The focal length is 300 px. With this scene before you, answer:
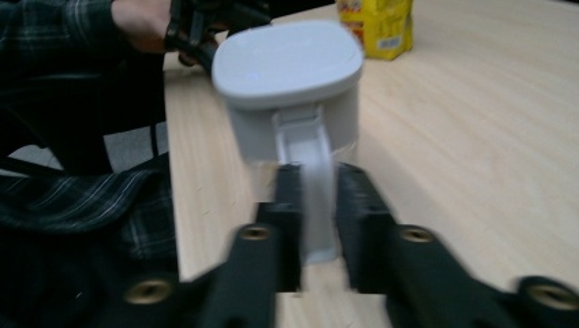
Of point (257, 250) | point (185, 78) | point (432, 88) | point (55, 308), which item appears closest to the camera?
point (257, 250)

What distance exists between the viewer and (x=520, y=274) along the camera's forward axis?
0.168 meters

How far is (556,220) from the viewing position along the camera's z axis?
0.620 feet

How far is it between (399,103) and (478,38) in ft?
0.639

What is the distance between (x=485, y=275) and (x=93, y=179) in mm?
413

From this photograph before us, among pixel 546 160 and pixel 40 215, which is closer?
pixel 546 160

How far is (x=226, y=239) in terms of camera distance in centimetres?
21.0

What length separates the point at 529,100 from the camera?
0.930 feet

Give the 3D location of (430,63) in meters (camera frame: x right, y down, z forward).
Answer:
(0.173, -0.122, 0.360)

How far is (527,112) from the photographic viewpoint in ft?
0.887

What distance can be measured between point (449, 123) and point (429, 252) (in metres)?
0.247

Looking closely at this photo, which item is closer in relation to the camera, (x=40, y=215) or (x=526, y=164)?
(x=526, y=164)

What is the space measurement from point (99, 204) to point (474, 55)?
48.3 centimetres

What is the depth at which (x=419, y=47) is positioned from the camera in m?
0.396

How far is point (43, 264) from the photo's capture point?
0.286 meters

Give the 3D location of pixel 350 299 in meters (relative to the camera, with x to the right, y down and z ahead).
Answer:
(0.035, 0.078, 0.169)

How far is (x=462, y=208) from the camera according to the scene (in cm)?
20.5

